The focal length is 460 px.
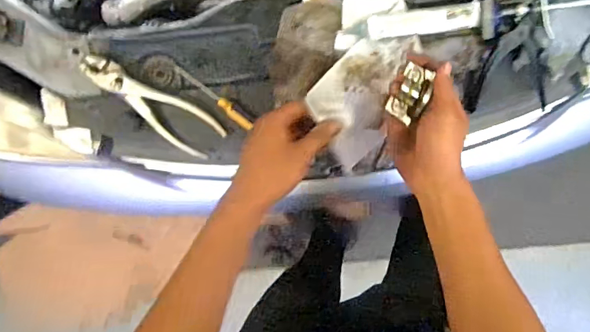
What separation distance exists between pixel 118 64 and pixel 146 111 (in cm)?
7.0

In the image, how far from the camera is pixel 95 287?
1629mm

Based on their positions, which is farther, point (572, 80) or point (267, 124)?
point (572, 80)

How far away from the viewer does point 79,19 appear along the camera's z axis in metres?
0.908

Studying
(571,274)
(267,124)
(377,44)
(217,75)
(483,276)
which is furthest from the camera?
(571,274)

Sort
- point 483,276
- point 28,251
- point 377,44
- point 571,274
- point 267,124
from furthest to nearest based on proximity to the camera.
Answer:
point 571,274 → point 28,251 → point 377,44 → point 267,124 → point 483,276

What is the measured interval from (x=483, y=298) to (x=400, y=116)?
0.207 meters

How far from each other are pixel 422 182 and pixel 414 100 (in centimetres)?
9.5

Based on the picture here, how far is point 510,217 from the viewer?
189.5 cm

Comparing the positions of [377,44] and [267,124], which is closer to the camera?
[267,124]

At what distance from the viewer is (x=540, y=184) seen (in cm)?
179.6

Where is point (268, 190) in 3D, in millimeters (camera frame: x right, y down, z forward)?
(-24, 25, 522)

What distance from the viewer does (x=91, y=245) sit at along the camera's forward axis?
1565mm

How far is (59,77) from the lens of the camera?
2.218 ft

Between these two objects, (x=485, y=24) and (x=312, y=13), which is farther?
(x=312, y=13)

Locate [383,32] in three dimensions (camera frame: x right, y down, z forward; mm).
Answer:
(116, -174, 576)

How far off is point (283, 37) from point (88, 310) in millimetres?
1342

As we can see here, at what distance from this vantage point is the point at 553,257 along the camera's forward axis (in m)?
1.815

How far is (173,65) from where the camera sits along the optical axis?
2.175ft

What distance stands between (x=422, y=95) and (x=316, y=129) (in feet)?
0.416

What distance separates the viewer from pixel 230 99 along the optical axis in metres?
0.666

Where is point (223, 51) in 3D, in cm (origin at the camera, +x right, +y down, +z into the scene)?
(-9.1, -15.6, 64.6)
